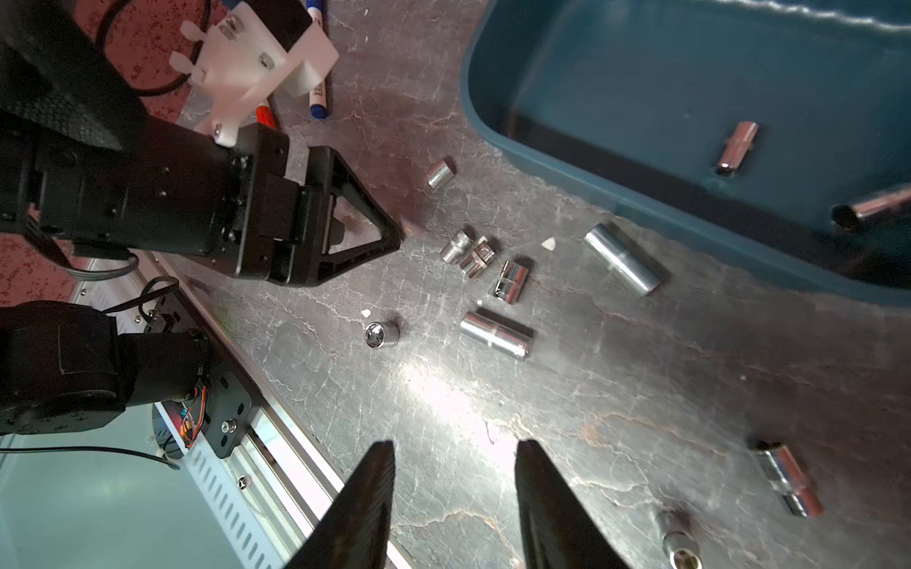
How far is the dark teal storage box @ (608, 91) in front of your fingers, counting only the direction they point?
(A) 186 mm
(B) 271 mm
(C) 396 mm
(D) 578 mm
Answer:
(A)
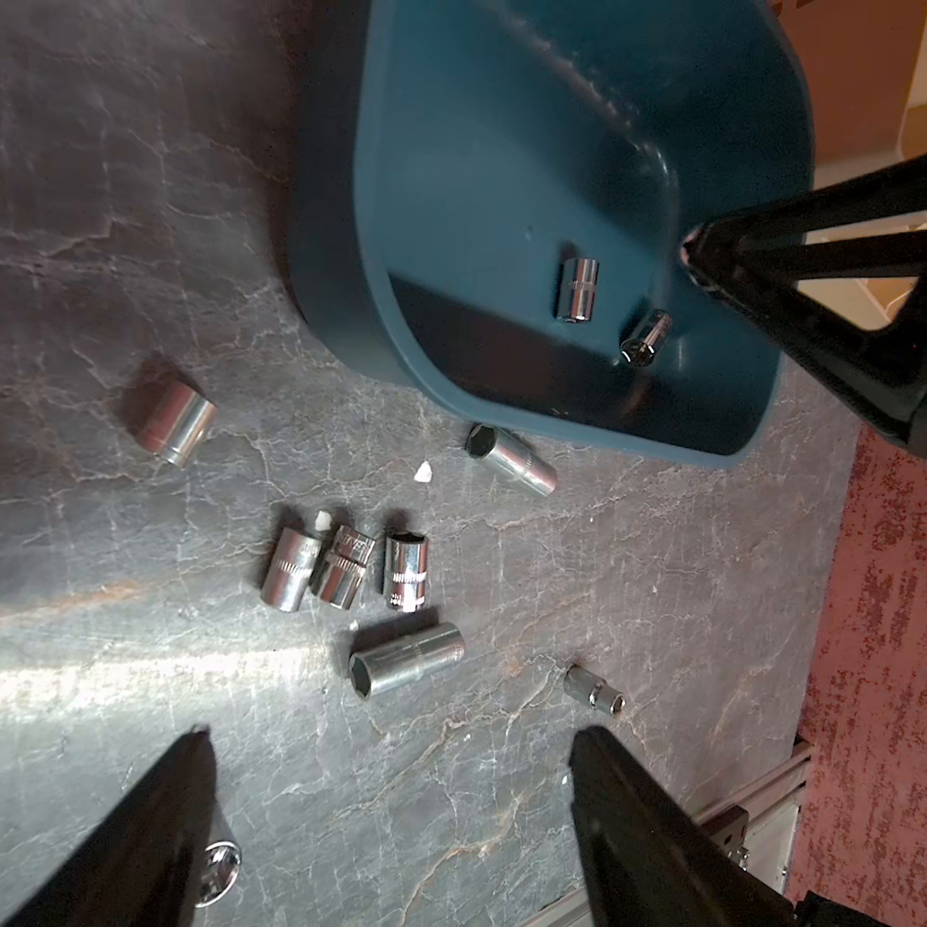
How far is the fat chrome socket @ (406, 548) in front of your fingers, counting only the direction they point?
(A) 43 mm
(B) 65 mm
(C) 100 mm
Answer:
(C)
